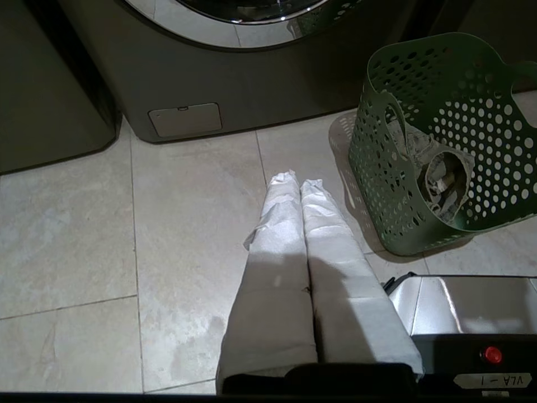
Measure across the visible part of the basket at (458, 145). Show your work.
Actual span ≈ 43.6 cm
Edges: (424, 38), (486, 231)
Span in pixels = √((486 − 424)² + (231 − 38)²) = 203 px
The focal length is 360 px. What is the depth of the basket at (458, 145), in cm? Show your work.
Depth = focal length × actual span ÷ span in pixels = 360 × 43.6 ÷ 203 = 77.3 cm
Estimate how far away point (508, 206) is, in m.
0.72
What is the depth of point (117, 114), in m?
0.98
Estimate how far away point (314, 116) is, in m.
1.02
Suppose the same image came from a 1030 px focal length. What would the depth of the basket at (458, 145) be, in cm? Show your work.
Depth = focal length × actual span ÷ span in pixels = 1030 × 43.6 ÷ 203 = 221.2 cm
